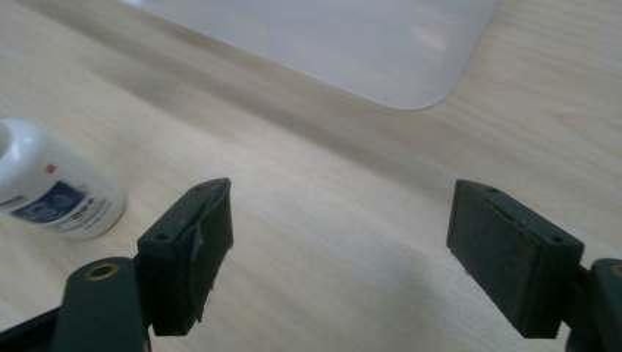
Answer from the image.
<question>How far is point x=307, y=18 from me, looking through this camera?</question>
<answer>Close to 19.7 centimeters.</answer>
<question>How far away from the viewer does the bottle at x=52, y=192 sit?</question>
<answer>11.0 centimeters.</answer>
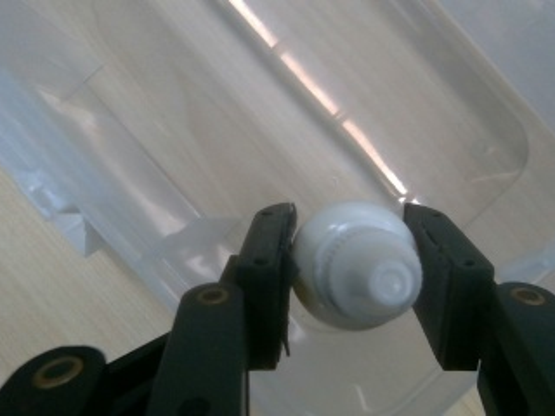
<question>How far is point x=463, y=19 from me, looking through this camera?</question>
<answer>Close to 21.2 centimeters.</answer>
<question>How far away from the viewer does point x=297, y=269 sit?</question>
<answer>8.7 centimeters.</answer>
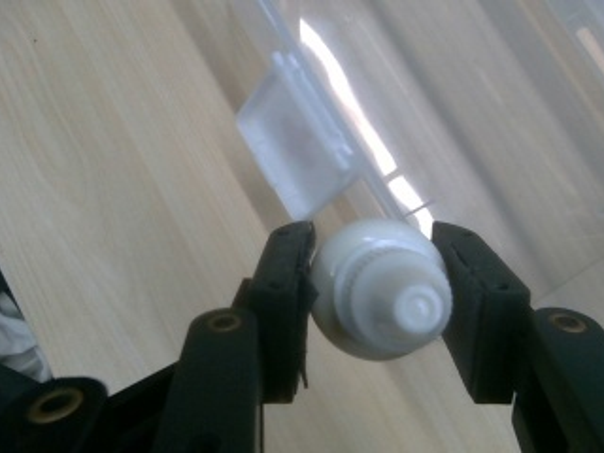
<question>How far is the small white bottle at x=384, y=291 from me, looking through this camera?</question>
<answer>Close to 7.3 centimeters.</answer>
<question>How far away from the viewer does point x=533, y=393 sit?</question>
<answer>6.5 centimeters.</answer>
